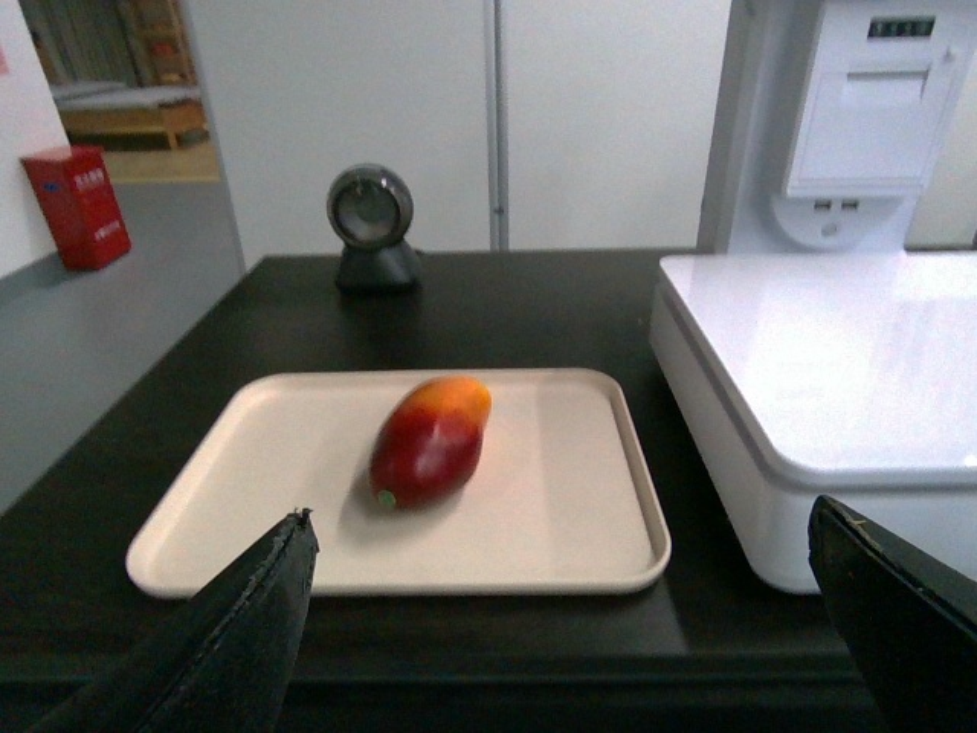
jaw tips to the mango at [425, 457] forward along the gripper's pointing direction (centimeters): 21
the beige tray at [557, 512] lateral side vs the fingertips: right
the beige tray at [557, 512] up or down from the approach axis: down
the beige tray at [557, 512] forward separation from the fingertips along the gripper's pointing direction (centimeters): 21
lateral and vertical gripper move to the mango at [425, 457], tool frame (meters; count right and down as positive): -0.05, 0.15
